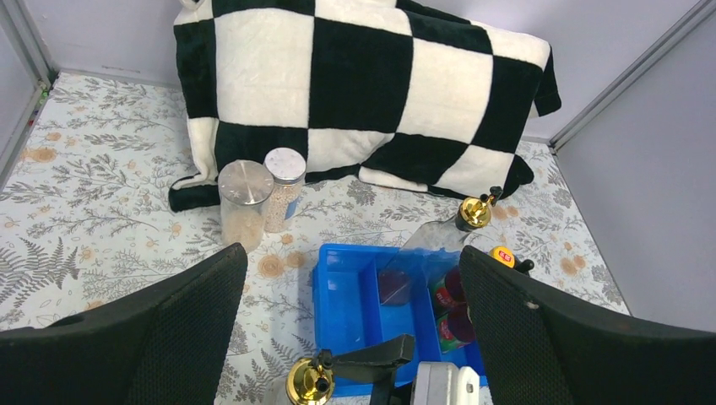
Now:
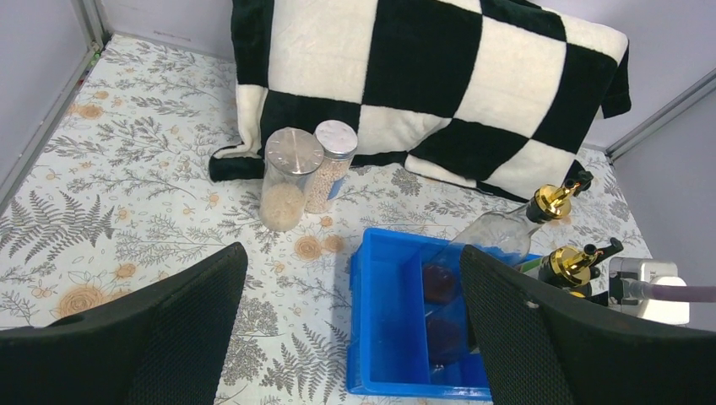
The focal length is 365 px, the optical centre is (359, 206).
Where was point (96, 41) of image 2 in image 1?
[43, 80]
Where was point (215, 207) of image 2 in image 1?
[178, 236]
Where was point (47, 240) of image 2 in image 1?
[12, 287]
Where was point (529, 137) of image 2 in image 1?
[469, 143]
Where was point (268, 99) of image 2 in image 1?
[220, 130]
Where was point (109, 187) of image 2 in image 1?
[70, 229]
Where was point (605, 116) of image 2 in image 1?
[540, 114]
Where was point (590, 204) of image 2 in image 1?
[535, 195]
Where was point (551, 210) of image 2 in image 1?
[473, 221]
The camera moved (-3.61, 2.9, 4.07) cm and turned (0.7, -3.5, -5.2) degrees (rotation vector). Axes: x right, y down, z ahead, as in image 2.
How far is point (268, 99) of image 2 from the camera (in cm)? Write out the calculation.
Same point in image 1: (220, 130)
Lens distortion: small
Corrected for the turn = (220, 130) rotated by (-0.7, 3.5, 5.2) degrees = (252, 125)
Shift in y = 125 - 99 = 26 px
Pixels from centre = 125 - 206 = -81 px
Depth = (focal length × move down - pixels from centre × move ahead) / shift = (365 × 2.9 - (-81) × 4.07) / 26 = (1058.5 - (-329.67)) / 26 = 1388.17 / 26 = 53.4 cm
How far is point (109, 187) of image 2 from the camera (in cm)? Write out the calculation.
Same point in image 1: (70, 229)
Lens distortion: small
Corrected for the turn = (70, 229) rotated by (-0.7, 3.5, 5.2) degrees = (103, 208)
Shift in y = 208 - 187 = 21 px
Pixels from centre = 208 - 206 = 2 px
Depth = (focal length × move down - pixels from centre × move ahead) / shift = (365 × 2.9 - 2 × 4.07) / 21 = (1058.5 - 8.14) / 21 = 1050.36 / 21 = 50.0 cm
